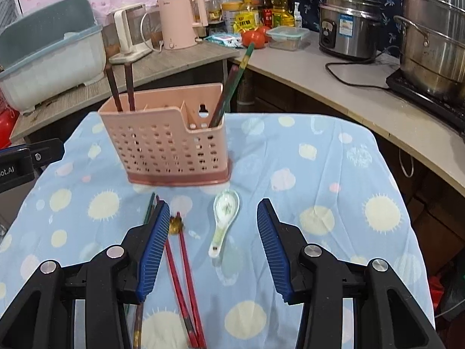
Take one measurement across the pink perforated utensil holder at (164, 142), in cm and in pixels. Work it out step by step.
Actual size ≈ 15.8 cm
Edge pixels: (159, 89), (169, 185)
Size in pixels = √((169 − 159)² + (185 − 89)²) = 97 px
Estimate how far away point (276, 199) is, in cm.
33.7
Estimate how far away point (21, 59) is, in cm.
63.6
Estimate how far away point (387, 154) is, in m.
0.445
